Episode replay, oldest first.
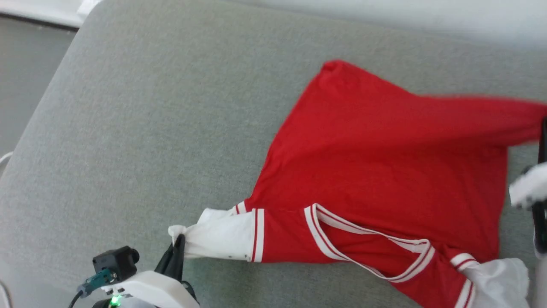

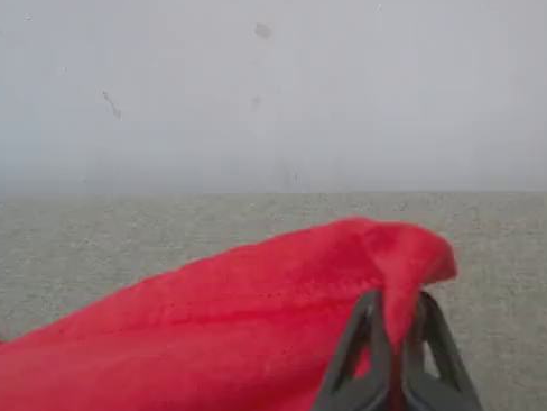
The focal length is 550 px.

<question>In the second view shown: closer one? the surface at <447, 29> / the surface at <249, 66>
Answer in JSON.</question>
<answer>{"estimate": "surface at <447, 29>"}</answer>
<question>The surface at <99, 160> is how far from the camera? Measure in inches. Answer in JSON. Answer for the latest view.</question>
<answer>{"estimate_in": 17.9}</answer>
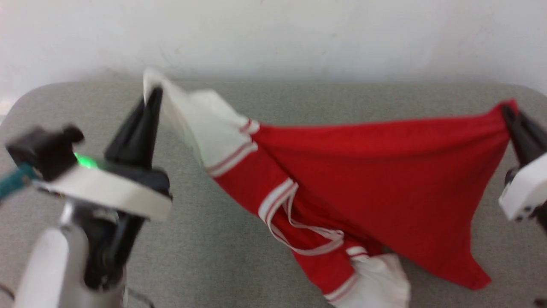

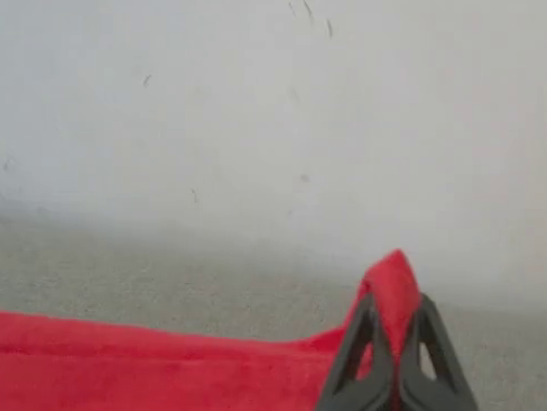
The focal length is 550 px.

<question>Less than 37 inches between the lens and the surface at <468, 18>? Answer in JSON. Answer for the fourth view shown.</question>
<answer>{"estimate": true}</answer>
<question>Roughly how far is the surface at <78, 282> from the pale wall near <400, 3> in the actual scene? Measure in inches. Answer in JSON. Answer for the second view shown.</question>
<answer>{"estimate_in": 8.9}</answer>
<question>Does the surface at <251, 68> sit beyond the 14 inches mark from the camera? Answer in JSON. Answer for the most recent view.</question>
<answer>{"estimate": true}</answer>
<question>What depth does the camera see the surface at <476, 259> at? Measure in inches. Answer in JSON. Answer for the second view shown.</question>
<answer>{"estimate_in": 9.6}</answer>
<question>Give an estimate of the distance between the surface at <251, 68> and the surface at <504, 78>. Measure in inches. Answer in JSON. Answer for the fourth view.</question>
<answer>{"estimate_in": 8.7}</answer>
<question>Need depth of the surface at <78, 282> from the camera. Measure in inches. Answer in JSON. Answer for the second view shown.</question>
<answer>{"estimate_in": 11.8}</answer>
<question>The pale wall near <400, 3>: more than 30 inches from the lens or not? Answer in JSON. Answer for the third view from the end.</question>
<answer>{"estimate": false}</answer>
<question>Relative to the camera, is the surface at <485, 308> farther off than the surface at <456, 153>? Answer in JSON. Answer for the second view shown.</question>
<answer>{"estimate": false}</answer>
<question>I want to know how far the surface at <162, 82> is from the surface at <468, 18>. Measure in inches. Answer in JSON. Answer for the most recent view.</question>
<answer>{"estimate_in": 11.3}</answer>
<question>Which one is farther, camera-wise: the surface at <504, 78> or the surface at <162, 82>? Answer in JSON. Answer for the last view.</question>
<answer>{"estimate": "surface at <162, 82>"}</answer>
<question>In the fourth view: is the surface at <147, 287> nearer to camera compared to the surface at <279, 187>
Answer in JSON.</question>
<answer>{"estimate": true}</answer>
